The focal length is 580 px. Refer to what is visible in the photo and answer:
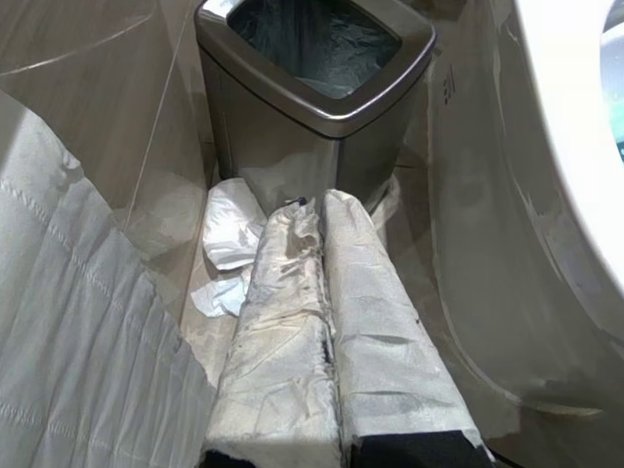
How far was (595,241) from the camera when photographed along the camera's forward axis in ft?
1.173

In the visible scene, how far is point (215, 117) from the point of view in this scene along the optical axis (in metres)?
0.677

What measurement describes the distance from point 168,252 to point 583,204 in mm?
427

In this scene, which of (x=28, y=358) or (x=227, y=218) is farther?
(x=227, y=218)

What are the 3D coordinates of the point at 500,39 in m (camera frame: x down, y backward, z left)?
(-0.155, -0.474, -0.149)

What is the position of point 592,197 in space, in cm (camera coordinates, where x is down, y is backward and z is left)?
(-2.3, -37.2, -17.3)

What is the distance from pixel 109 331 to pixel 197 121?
1.731ft

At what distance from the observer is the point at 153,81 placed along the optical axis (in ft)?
1.769

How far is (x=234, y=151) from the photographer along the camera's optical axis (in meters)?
0.711

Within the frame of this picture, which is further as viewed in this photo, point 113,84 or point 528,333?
point 528,333

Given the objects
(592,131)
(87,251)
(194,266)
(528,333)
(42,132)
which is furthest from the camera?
(194,266)

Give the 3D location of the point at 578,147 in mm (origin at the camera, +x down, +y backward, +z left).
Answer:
(-56, -390, -172)

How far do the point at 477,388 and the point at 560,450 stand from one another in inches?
4.52

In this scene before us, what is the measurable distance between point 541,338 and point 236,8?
17.98 inches

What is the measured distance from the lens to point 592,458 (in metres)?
0.708

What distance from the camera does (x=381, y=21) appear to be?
1.960 ft

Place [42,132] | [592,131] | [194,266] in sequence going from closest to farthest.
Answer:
[42,132] → [592,131] → [194,266]

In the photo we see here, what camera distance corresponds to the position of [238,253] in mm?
740

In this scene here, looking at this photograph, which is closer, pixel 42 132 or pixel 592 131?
pixel 42 132

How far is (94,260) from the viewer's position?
0.205 metres

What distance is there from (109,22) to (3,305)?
339 mm

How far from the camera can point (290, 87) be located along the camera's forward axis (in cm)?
55.2
